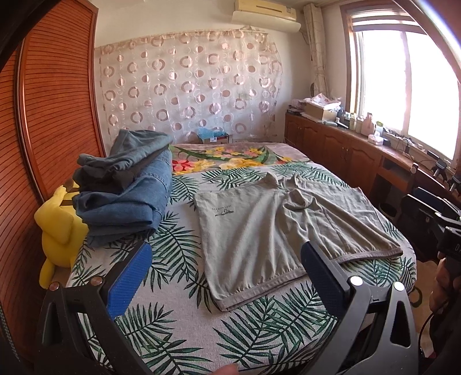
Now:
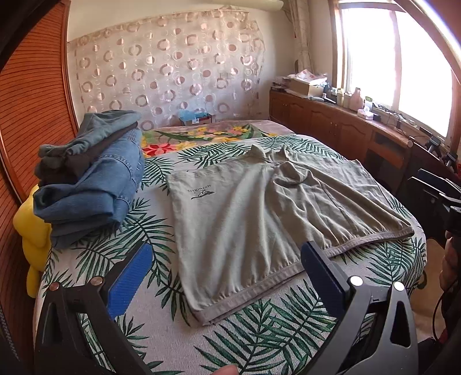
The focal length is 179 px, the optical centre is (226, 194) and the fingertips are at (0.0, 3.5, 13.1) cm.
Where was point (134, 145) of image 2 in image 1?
[168, 166]
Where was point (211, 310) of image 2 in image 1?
[229, 300]
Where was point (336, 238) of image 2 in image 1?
[330, 254]
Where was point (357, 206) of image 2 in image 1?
[352, 229]
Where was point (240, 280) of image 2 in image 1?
[252, 279]
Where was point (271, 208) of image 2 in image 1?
[280, 227]
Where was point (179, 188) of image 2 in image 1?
[204, 206]
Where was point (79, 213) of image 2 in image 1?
[123, 219]
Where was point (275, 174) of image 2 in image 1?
[285, 199]
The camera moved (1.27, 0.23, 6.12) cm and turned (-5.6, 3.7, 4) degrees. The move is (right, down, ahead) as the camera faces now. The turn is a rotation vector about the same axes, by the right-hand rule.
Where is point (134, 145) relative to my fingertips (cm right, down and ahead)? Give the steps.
Match in image 1: (168, 166)
Lens distortion: too large to triangulate
Depth by eye: about 26.3 cm
Right of the camera: about -15.4 cm
Down from the camera: about -8.2 cm
From the fingertips = (right, down, depth) - fingertips = (-15.4, -8.2, 26.3) - (0.0, 3.5, 13.1) = (-15.4, -11.7, 13.2) cm
Is that point where the fingertips would close? no
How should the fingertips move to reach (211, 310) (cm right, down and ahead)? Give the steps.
Match in image 1: (229, 300)
Lens distortion: too large to triangulate
Depth by eye: about 13.6 cm
Right of the camera: about -1.3 cm
Down from the camera: about 10.5 cm
From the fingertips = (right, down, depth) - fingertips = (-1.3, 10.5, 13.6) - (0.0, 3.5, 13.1) = (-1.3, 7.0, 0.5) cm
Is that point where the fingertips would close? no
